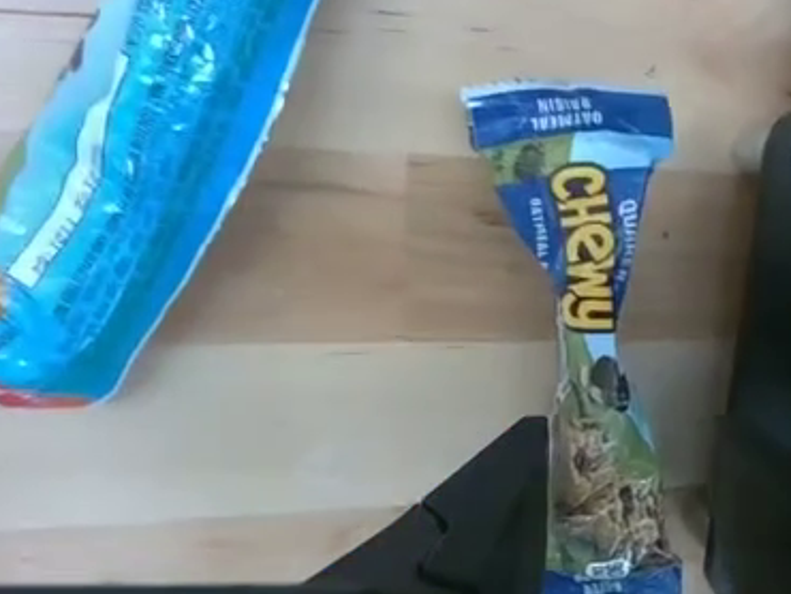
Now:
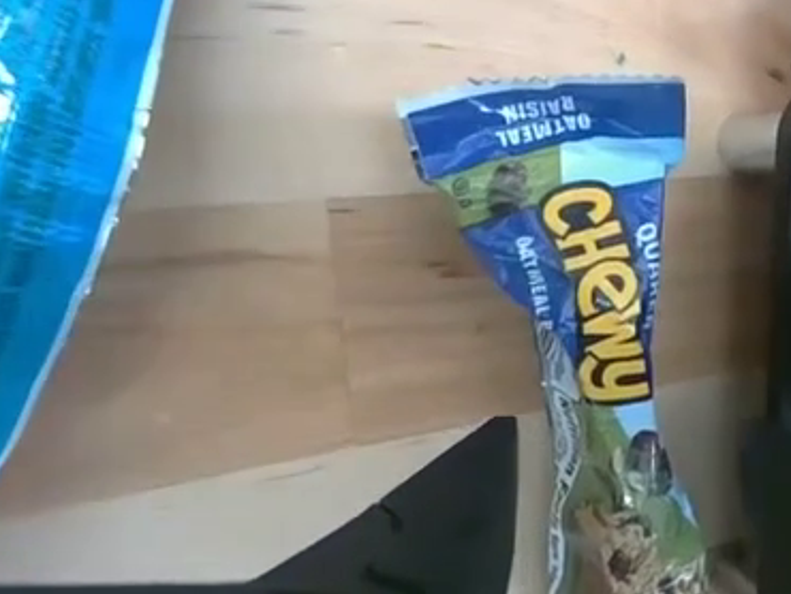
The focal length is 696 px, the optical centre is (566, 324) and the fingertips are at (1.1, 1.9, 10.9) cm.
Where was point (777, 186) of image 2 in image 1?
[759, 188]
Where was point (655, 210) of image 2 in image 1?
[638, 191]
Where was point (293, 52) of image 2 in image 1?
[395, 46]
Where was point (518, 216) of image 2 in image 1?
[534, 183]
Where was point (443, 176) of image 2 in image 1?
[487, 146]
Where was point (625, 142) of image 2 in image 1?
[625, 136]
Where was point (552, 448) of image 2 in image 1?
[557, 374]
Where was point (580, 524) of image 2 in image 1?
[560, 428]
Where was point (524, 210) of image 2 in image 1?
[539, 179]
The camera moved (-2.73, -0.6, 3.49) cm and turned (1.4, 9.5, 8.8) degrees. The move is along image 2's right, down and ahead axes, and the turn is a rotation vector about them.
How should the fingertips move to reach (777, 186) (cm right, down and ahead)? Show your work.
Same point in image 1: (759, 188)
Lens distortion: small
With the camera's turn undone = (759, 188) rotated by (-1.4, -9.5, -8.8) degrees = (618, 191)
Parallax in x = 618 − 777 = -159 px
Pixels from centre = 618 − 566 = 52 px
Depth = (focal length × move right − pixels from centre × move ahead) ÷ parallax = (696 × (-2.73) − 52 × 3.49) ÷ (-159) = (-1900.08 − 181.48) ÷ (-159) = -2081.56 ÷ (-159) = 13.1 cm
Right of the camera = (x − centre x) × depth ÷ focal length = (777 − 566) × 13.1 ÷ 696 = 4.0 cm
Down from the camera = (y − centre y) × depth ÷ focal length = (186 − 324) × 13.1 ÷ 696 = -2.6 cm
From the fingertips = (right, down, depth) − fingertips = (4.0, -2.6, 13.1) − (1.1, 1.9, 10.9) = (2.9, -4.5, 2.2) cm
Between the fingers? no
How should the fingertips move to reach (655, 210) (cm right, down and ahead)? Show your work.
Same point in image 1: (638, 191)
Lens distortion: small
With the camera's turn undone = (638, 191) rotated by (-1.4, -9.5, -8.8) degrees = (503, 208)
Parallax in x = 503 − 655 = -152 px
Pixels from centre = 503 − 566 = -63 px
Depth = (focal length × move right − pixels from centre × move ahead) ÷ parallax = (696 × (-2.73) − (-63) × 3.49) ÷ (-152) = (-1900.08 − (-219.87)) ÷ (-152) = -1680.21 ÷ (-152) = 11.1 cm
Right of the camera = (x − centre x) × depth ÷ focal length = (655 − 566) × 11.1 ÷ 696 = 1.4 cm
Down from the camera = (y − centre y) × depth ÷ focal length = (210 − 324) × 11.1 ÷ 696 = -1.8 cm
From the fingertips = (right, down, depth) − fingertips = (1.4, -1.8, 11.1) − (1.1, 1.9, 10.9) = (0.3, -3.7, 0.2) cm
Between the fingers? no
